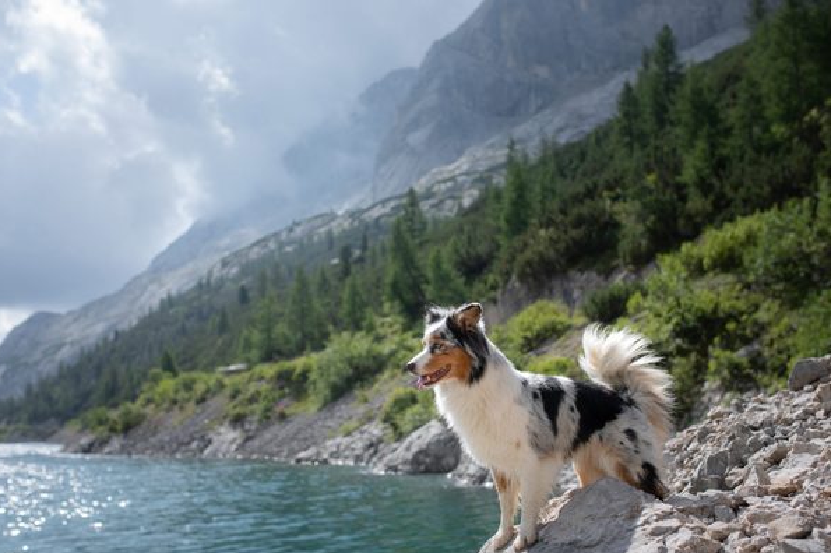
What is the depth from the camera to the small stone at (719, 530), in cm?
471.5
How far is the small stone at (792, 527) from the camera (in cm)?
434.8
